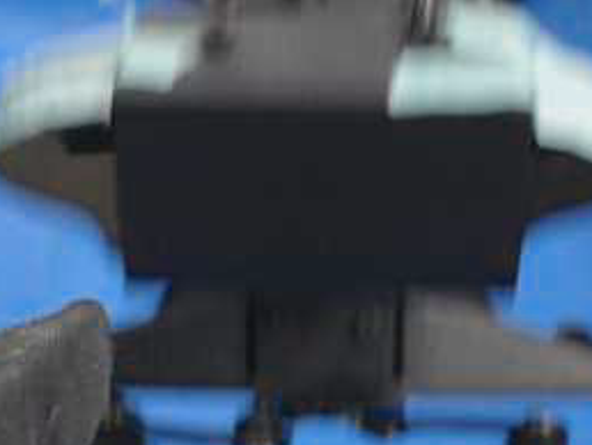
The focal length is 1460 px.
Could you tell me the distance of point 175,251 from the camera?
0.763 ft

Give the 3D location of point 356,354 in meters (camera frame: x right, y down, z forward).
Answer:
(0.011, 0.024, 0.263)

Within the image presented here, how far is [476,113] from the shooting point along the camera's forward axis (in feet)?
0.727

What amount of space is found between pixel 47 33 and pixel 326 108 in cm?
40.1

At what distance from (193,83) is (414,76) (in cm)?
3.4

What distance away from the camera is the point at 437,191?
0.227m

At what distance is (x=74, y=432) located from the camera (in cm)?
15.5

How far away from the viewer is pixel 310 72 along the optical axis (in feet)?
0.736

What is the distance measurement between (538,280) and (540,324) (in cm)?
2.1

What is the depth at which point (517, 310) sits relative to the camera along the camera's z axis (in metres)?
0.498

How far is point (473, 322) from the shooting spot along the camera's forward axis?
0.269m

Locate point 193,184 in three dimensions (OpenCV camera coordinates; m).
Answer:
(-0.016, -0.006, 0.228)

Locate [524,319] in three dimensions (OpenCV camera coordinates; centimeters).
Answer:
(7.8, 3.3, 49.5)

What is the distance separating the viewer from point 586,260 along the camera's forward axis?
515 mm

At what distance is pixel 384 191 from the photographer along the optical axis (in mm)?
227
